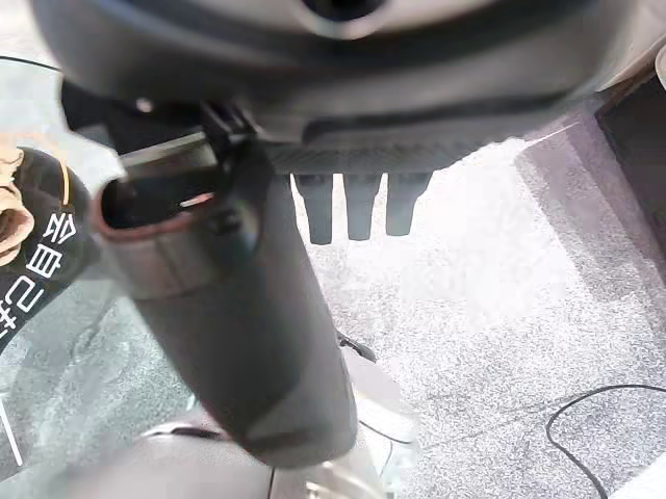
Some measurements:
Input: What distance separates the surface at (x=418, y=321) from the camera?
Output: The surface at (x=418, y=321) sits about 0.563 meters away.
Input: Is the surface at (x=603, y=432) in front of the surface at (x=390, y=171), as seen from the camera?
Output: no
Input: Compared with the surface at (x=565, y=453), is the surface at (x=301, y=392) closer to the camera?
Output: yes
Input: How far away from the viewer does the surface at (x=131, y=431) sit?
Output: 0.573 meters, roughly.
